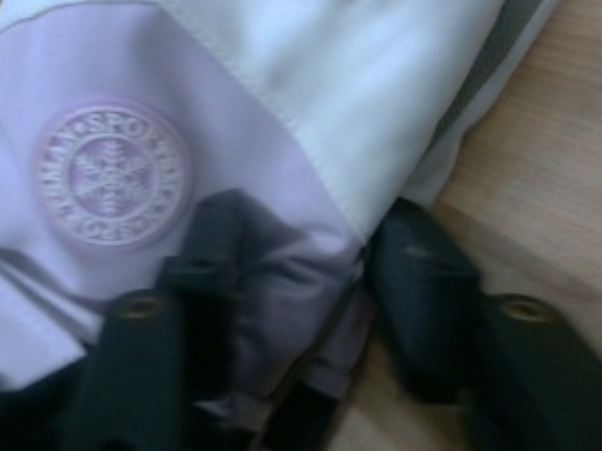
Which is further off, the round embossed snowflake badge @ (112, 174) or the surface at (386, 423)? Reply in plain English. Of the round embossed snowflake badge @ (112, 174) and the surface at (386, 423), the one with the larger depth is the surface at (386, 423).
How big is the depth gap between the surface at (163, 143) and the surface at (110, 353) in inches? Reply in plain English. The depth gap between the surface at (110, 353) and the farther surface at (163, 143) is 1.0 inches.
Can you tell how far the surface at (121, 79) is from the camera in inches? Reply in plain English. The camera's distance to the surface at (121, 79) comes out to 3.2 inches.
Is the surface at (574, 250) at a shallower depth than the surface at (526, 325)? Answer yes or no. No.
